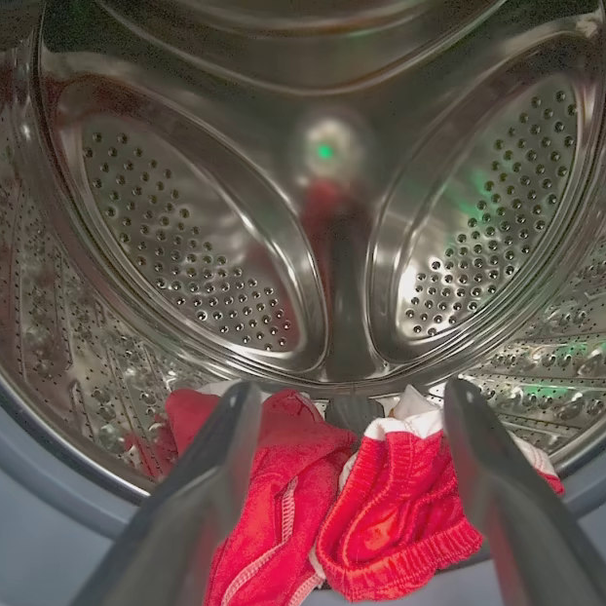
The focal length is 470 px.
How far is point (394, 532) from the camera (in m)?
0.221
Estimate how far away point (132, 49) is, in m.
0.341
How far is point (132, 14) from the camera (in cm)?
32.7
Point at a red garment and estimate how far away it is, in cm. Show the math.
Location: (399, 533)
Endpoints: (363, 438), (413, 591)
Size in the image = √((413 − 363)² + (591 − 438)²) = 161 px
Actual size ≈ 7.2 cm
Distance from the camera = focal length × actual size ÷ size in the image = 470 × 7.2 ÷ 161 = 21.0 cm
